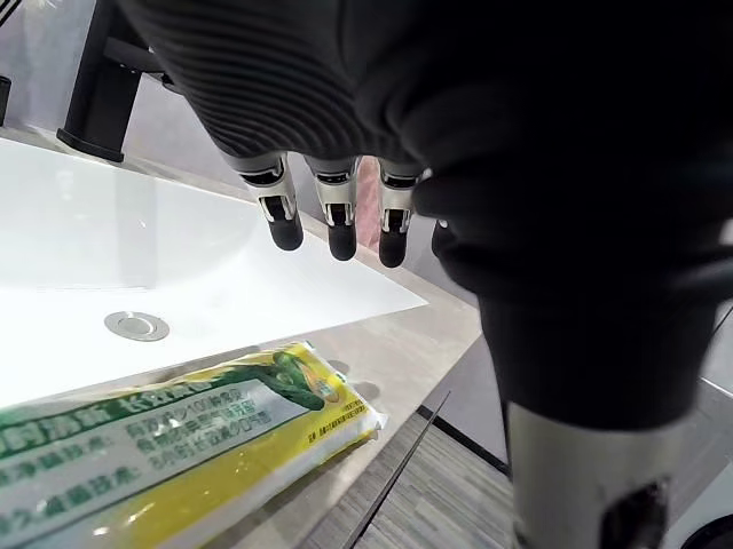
Q: Can you tell how far point <121, 57> is from the camera? I need it in cm.
A: The picture puts point <121, 57> at a depth of 33.7 centimetres.
Q: Guess how far point <132, 279> is from the lens. I need it in cm.
A: The estimated depth of point <132, 279> from the camera is 36.8 centimetres.
Q: Point <20, 154> is less than 20 centimetres from camera, true?
A: No
Q: the depth at point <109, 74>? I need it in cm.
A: Along the camera's viewing axis, point <109, 74> is 35.1 centimetres out.
Q: How far does point <299, 95> lie from the point of view of this shot? I need it in cm.
A: Point <299, 95> appears at a camera distance of 6.1 centimetres.
Q: From the camera's point of view, is point <140, 471> or point <440, 494> farther away?
A: Between point <440, 494> and point <140, 471>, the one lying at greater depth is point <440, 494>.
